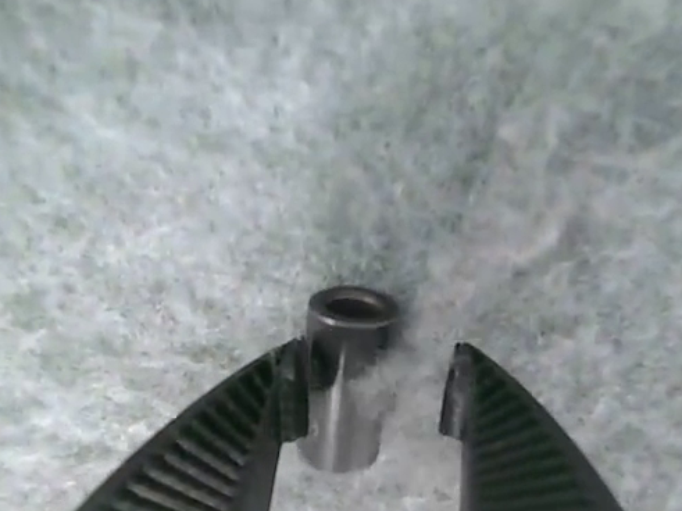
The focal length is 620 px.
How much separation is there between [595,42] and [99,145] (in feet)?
0.311

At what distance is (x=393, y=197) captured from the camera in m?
0.124

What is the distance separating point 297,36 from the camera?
0.375ft

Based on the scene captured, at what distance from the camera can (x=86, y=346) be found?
0.463ft

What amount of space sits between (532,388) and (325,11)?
8.9 cm

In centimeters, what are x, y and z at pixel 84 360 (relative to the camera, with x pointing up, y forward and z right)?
(-2.3, 14.2, -5.7)

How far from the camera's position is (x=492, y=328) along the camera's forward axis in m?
0.133

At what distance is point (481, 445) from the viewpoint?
0.098m

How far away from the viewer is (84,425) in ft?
0.486

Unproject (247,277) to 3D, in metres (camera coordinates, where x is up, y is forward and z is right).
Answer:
(-0.005, 0.133, -0.020)

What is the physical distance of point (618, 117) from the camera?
115 millimetres

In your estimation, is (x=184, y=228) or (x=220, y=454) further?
(x=184, y=228)

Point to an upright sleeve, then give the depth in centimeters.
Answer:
(350, 395), 12.8 centimeters

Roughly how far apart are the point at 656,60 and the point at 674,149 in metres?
0.017

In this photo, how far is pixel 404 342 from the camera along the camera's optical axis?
0.135 metres

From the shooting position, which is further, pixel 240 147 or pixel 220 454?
pixel 240 147

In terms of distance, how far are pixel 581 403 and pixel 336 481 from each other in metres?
0.060
